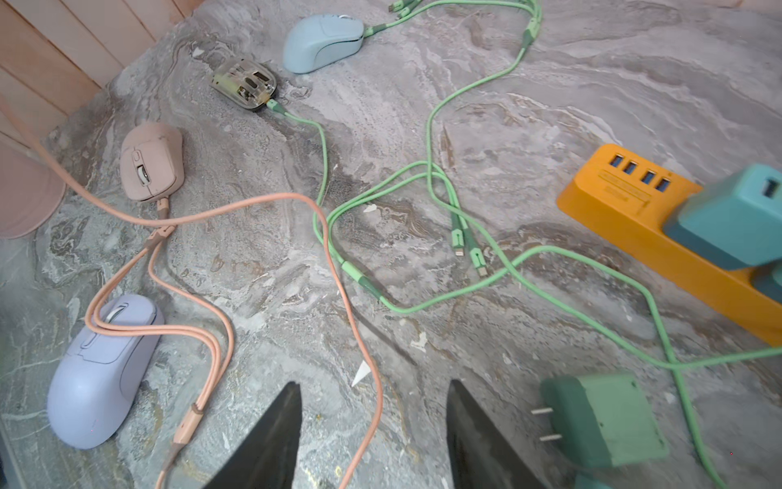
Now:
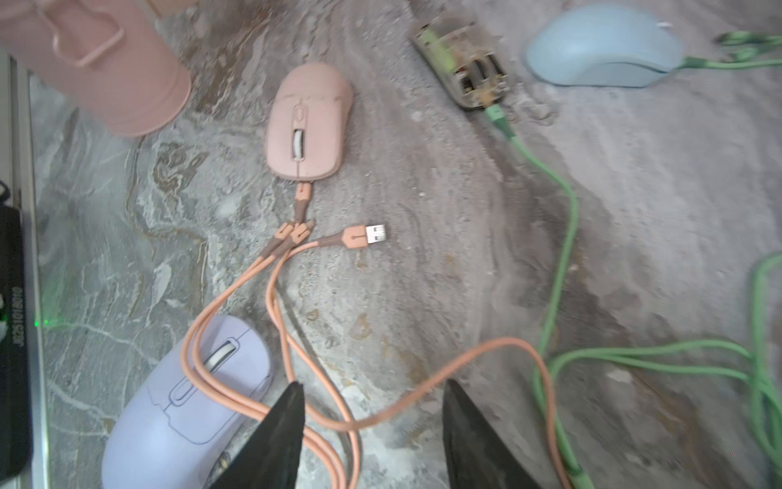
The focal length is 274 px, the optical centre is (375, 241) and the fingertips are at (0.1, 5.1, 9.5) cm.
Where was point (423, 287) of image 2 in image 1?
[251, 221]
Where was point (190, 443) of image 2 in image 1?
[103, 364]
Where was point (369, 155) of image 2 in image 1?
[201, 164]
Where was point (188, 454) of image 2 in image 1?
[103, 371]
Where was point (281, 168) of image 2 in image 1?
[138, 195]
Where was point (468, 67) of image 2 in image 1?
[243, 85]
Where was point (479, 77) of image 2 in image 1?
[252, 87]
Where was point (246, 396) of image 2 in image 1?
[136, 326]
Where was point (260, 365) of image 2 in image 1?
[146, 309]
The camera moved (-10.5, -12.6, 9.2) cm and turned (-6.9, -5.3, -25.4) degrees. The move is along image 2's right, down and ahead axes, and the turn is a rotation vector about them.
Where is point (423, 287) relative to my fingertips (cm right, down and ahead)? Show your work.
In image 1: (251, 221)
Lens distortion: small
Without the rotation = (251, 221) rotated by (6.9, 5.3, 25.4) degrees = (304, 144)
Shift in y = 144 - 287 = -143 px
Pixels from centre = 144 - 241 = -97 px
Depth = (focal length * move down - pixels from centre * move ahead) / shift = (274 * (-12.6) - (-97) * 9.2) / (-143) = (-3452.4 - (-892.4)) / (-143) = -2560 / (-143) = 17.9 cm
Right of the camera = (x - centre x) * depth / focal length = (423 - 375) * 17.9 / 274 = 3.1 cm
Down from the camera = (y - centre y) * depth / focal length = (287 - 241) * 17.9 / 274 = 3.0 cm
Offset = (right, down, depth) - fingertips = (3.1, 3.0, 17.9) - (0.1, 5.1, 9.5) = (3.0, -2.1, 8.4) cm
Would the fingertips close on that exact spot? no
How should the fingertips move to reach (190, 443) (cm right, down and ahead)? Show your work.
In image 1: (103, 364)
Lens distortion: small
Without the rotation = (103, 364) rotated by (6.9, 5.3, 25.4) degrees = (137, 211)
Shift in y = 211 - 443 = -232 px
Pixels from centre = 211 - 241 = -30 px
Depth = (focal length * move down - pixels from centre * move ahead) / shift = (274 * (-12.6) - (-30) * 9.2) / (-232) = (-3452.4 - (-276)) / (-232) = -3176.4 / (-232) = 13.7 cm
Right of the camera: about -9.3 cm
Down from the camera: about 9.5 cm
Offset = (right, down, depth) - fingertips = (-9.3, 9.5, 13.7) - (0.1, 5.1, 9.5) = (-9.4, 4.4, 4.2) cm
Would the fingertips close on that exact spot? no
